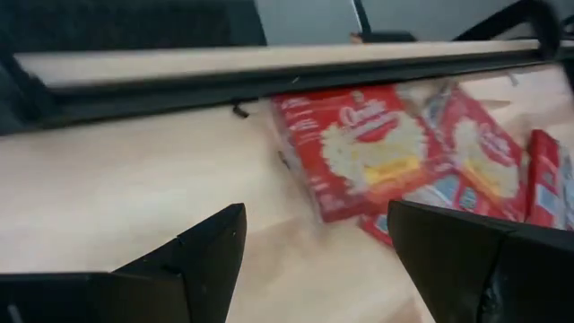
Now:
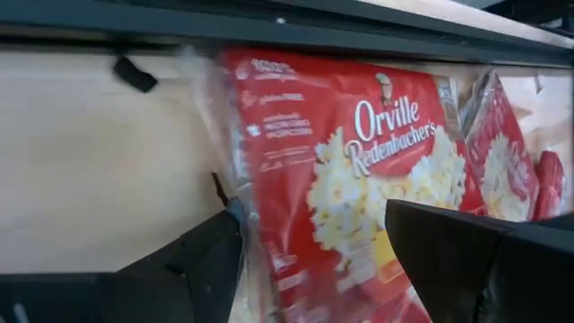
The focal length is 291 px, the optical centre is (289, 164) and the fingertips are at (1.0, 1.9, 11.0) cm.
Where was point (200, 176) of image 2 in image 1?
[271, 152]
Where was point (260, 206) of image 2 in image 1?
[299, 160]
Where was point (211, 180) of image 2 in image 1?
[277, 154]
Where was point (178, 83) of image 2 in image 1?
[258, 114]
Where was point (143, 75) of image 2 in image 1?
[242, 113]
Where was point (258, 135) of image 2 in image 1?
[293, 130]
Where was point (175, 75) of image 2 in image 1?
[257, 110]
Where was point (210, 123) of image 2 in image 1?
[274, 128]
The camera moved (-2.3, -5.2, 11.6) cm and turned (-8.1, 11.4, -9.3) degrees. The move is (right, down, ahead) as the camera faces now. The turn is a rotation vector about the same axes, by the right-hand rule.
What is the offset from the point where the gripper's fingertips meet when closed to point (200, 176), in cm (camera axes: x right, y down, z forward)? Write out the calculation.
Match in image 1: (271, 152)
Lens distortion: small
Without the rotation = (271, 152) rotated by (8.1, -11.4, 9.3) degrees = (216, 101)
Disparity in y = 101 - 176 = -75 px
Pixels from centre = 101 - 164 = -63 px
Depth = (focal length * move down - pixels from centre * move ahead) / disparity = (291 * (-5.2) - (-63) * 11.6) / (-75) = (-1513.2 - (-730.8)) / (-75) = -782.4 / (-75) = 10.4 cm
Right of the camera = (x - centre x) * depth / focal length = (200 - 289) * 10.4 / 291 = -3.2 cm
Down from the camera = (y - centre y) * depth / focal length = (176 - 164) * 10.4 / 291 = 0.4 cm
Offset = (right, down, depth) - fingertips = (-3.2, 0.4, 10.4) - (1.0, 1.9, 11.0) = (-4.2, -1.5, -0.6) cm
Between the fingers? maybe
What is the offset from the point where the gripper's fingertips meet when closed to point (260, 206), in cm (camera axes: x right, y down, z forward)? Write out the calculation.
Match in image 1: (299, 160)
Lens distortion: small
Without the rotation = (299, 160) rotated by (8.1, -11.4, 9.3) degrees = (245, 115)
Disparity in y = 115 - 206 = -91 px
Pixels from centre = 115 - 164 = -49 px
Depth = (focal length * move down - pixels from centre * move ahead) / disparity = (291 * (-5.2) - (-49) * 11.6) / (-91) = (-1513.2 - (-568.4)) / (-91) = -944.8 / (-91) = 10.4 cm
Right of the camera = (x - centre x) * depth / focal length = (260 - 289) * 10.4 / 291 = -1.0 cm
Down from the camera = (y - centre y) * depth / focal length = (206 - 164) * 10.4 / 291 = 1.5 cm
Offset = (right, down, depth) - fingertips = (-1.0, 1.5, 10.4) - (1.0, 1.9, 11.0) = (-2.0, -0.4, -0.6) cm
Between the fingers? maybe
